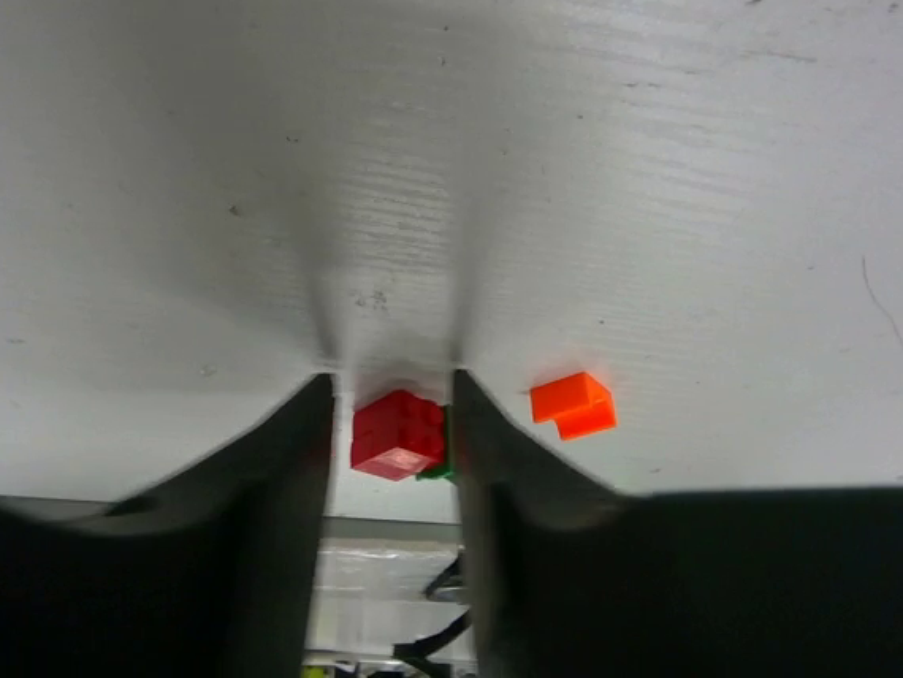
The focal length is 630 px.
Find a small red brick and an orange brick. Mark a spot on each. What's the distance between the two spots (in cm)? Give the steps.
Small red brick: at (396, 436), depth: about 15.0 cm
Orange brick: at (574, 403), depth: about 15.7 cm
Gap in the image plane: about 4.5 cm
Depth gap = 15.7 - 15.0 = 0.7 cm
Total distance = sqrt(gap in the image plane^2 + depth gap^2) = sqrt(4.5^2 + 0.7^2) = 4.6 cm
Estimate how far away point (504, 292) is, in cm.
12.8
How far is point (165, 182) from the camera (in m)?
0.10
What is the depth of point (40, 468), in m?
0.21
